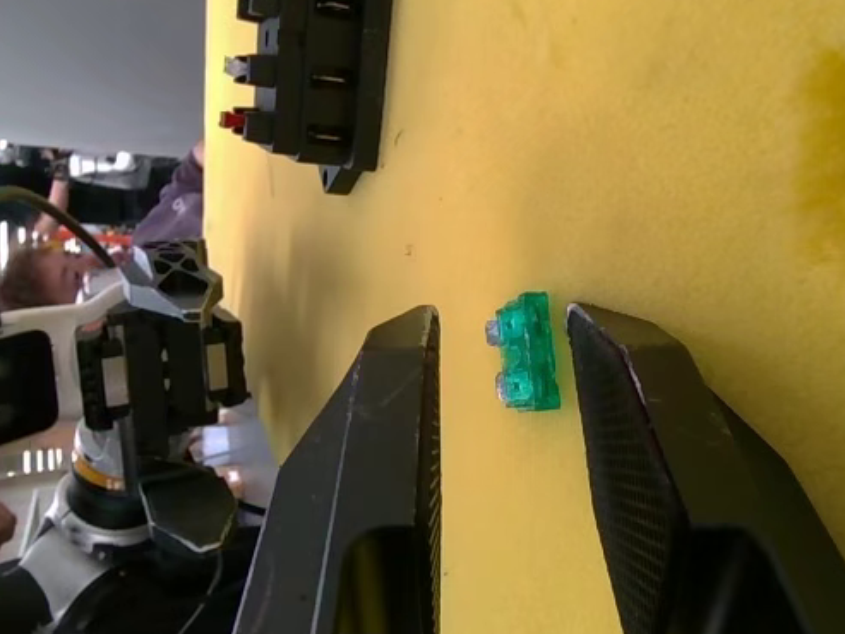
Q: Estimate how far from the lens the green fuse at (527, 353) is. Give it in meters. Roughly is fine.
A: Approx. 0.11 m.
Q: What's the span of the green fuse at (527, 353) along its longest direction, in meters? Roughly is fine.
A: Approx. 0.02 m.
